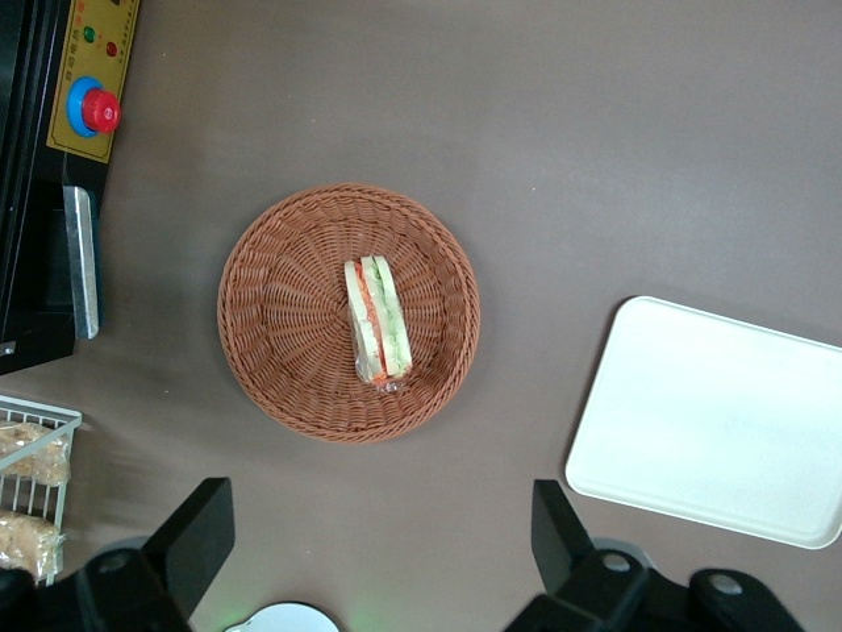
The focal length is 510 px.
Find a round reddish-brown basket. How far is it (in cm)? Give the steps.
Location: (283, 303)
Opposite edges: (217, 313), (479, 313)
Apparent size = 479 - 217 = 262 px
Real size ≈ 29.5 cm
Depth = focal length * real size / apparent size = 510 * 29.5 / 262 = 57.4 cm
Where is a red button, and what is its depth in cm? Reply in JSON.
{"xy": [91, 108], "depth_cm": 49.8}
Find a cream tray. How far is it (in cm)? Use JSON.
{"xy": [717, 421], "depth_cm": 64.6}
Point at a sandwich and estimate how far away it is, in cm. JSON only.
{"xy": [376, 320], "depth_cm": 54.6}
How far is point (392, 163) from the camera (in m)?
0.60
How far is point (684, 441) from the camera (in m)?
0.65
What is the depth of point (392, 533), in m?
0.67
